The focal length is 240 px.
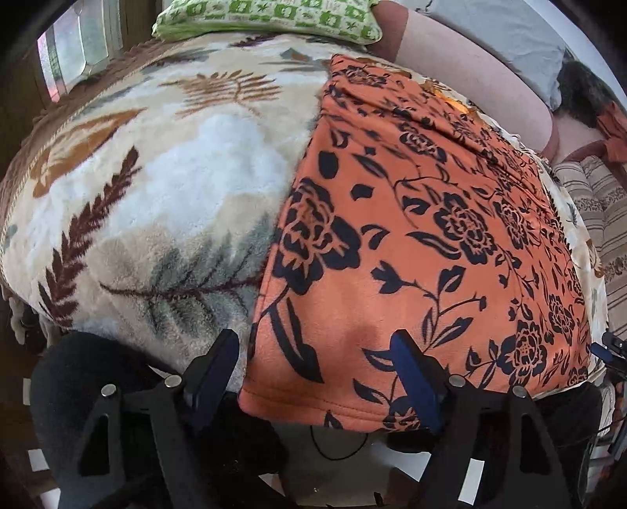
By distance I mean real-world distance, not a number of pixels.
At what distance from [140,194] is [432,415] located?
204 millimetres

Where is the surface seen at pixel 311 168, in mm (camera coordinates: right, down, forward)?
(-1, -69, 154)

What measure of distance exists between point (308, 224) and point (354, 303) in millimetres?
53

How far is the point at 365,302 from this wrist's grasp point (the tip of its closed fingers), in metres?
0.036

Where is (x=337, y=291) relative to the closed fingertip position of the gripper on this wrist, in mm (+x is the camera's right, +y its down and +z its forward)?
(14, -22, 6)

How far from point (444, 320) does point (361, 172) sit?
124mm

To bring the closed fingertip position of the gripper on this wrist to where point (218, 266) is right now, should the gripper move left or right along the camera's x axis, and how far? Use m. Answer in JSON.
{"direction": "left", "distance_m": 0.054}

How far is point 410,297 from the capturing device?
0.475 feet

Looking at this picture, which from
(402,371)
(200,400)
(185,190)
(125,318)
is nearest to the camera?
(200,400)

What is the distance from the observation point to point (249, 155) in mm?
151

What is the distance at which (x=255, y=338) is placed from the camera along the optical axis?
0.388 ft

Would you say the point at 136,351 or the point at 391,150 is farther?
the point at 391,150

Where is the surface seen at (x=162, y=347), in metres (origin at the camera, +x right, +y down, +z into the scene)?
(-0.089, 0.046, 0.116)

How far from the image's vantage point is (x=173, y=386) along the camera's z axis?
63 millimetres

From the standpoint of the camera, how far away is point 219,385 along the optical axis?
0.081 meters

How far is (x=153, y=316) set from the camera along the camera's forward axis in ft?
0.387

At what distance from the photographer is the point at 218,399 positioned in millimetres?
78

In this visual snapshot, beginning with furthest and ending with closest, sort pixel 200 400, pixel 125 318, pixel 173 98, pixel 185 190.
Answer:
pixel 173 98, pixel 185 190, pixel 125 318, pixel 200 400

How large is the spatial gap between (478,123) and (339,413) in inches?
20.51

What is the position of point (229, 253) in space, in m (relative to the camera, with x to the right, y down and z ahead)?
(-0.048, -0.009, 0.132)

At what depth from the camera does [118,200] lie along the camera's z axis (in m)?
0.128

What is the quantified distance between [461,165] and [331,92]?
180 mm

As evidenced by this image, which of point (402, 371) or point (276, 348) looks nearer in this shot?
point (402, 371)

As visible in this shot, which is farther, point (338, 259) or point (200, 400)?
point (338, 259)

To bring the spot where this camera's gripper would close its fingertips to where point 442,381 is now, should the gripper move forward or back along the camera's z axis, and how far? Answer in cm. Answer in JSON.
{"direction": "back", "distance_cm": 6.3}

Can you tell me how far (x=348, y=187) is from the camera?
0.160 m
